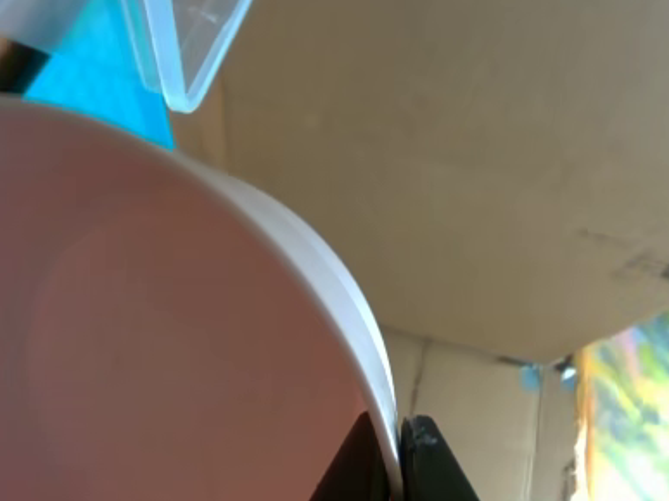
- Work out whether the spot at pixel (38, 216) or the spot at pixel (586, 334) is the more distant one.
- The spot at pixel (586, 334).
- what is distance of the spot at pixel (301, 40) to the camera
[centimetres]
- Approximately 60.6 centimeters.
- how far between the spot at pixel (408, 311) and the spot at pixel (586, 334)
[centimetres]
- Approximately 36.0 centimeters.
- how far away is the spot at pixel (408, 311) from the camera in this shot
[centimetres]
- Approximately 117.9 centimeters.
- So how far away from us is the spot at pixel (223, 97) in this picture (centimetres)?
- Approximately 68.8 centimeters.
